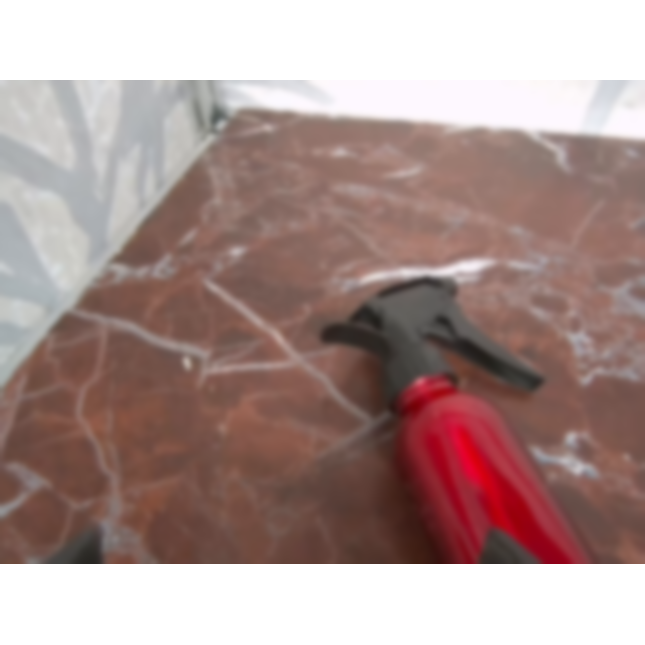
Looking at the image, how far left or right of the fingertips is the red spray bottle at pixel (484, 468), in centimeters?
6.6 centimetres to the right.
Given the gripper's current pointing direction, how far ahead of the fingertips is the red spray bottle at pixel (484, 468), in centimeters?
About 3.4 centimetres.
